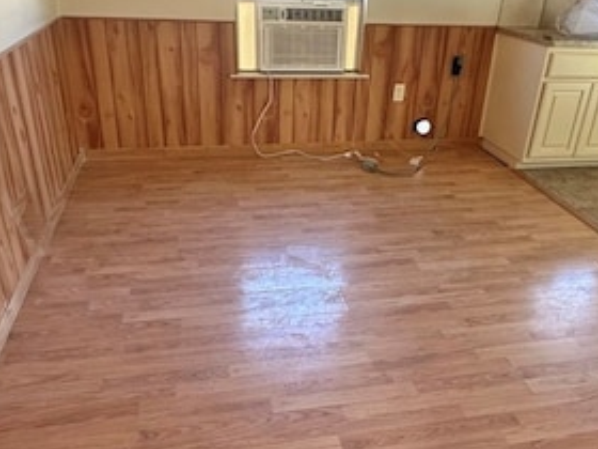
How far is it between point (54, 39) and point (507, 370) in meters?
2.89

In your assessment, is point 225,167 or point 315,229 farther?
point 225,167

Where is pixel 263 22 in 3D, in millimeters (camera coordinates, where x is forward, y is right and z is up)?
(3371, -208, 1249)

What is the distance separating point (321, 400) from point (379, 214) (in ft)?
4.66

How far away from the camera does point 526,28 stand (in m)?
3.65

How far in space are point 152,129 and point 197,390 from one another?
2241 mm

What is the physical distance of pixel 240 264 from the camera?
8.10 ft

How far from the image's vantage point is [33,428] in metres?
1.64

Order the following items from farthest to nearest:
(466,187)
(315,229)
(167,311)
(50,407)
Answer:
(466,187) → (315,229) → (167,311) → (50,407)

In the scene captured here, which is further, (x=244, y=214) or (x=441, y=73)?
(x=441, y=73)

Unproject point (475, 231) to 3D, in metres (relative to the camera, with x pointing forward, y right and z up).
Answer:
(2.80, 0.92, -0.04)

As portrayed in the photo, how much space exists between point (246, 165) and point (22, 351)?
191 centimetres

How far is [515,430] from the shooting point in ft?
5.37

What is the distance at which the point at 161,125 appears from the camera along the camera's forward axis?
359cm

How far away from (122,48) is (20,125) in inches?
45.7

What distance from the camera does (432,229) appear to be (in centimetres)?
281

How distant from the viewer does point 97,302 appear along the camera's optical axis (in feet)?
7.22

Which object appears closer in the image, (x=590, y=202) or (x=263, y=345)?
(x=263, y=345)

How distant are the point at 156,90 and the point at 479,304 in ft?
7.80

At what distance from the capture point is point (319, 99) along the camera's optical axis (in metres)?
3.68

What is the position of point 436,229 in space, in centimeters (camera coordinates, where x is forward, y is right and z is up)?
(281, 72, -2)

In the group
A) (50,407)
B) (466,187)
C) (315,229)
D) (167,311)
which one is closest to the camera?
(50,407)

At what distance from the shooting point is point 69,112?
11.1 ft
